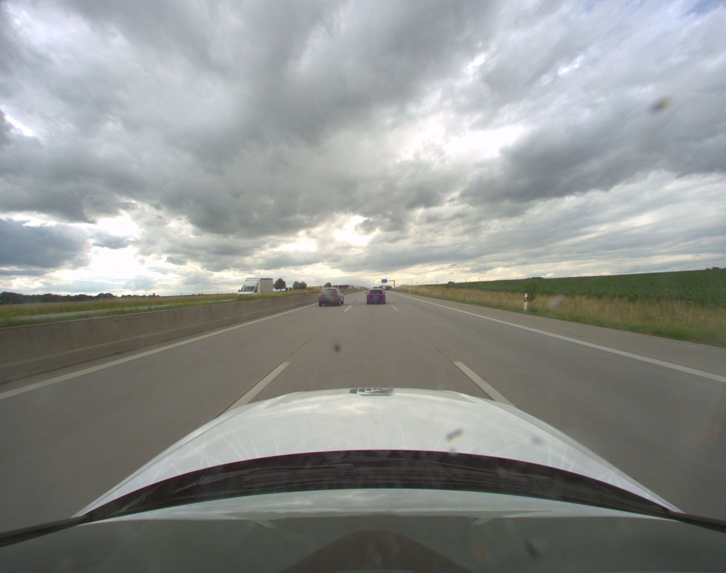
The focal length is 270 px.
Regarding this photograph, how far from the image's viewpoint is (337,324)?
11.3 m

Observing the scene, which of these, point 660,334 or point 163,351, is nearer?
point 163,351

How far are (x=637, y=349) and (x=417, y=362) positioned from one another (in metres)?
5.21

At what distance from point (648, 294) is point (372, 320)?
2696 cm

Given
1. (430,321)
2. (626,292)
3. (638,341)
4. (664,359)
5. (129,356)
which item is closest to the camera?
(664,359)

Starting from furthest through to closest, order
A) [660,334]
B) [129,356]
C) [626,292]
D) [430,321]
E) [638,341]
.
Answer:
1. [626,292]
2. [430,321]
3. [660,334]
4. [638,341]
5. [129,356]

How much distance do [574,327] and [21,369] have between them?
46.9ft

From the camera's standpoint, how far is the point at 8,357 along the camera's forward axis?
15.4 feet

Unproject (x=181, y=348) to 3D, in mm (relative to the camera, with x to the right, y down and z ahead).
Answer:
(-4846, 1633, 7050)

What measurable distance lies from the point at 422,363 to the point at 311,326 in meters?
6.27

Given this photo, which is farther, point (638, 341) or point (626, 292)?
point (626, 292)

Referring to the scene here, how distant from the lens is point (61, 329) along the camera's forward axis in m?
5.55

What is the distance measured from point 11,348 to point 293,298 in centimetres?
1717

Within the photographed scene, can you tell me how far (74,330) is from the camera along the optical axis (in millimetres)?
5805

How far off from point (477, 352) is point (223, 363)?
18.1 feet

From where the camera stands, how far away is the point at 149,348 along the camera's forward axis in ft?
23.6

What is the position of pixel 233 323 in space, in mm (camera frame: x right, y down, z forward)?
(-6005, 1704, 12084)

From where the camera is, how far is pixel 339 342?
7.57m

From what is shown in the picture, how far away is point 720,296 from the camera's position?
19.3m

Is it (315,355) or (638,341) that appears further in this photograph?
(638,341)

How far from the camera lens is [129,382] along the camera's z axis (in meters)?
4.51

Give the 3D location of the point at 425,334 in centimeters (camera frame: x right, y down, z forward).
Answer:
(183, 154, 861)

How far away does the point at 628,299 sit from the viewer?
22285mm
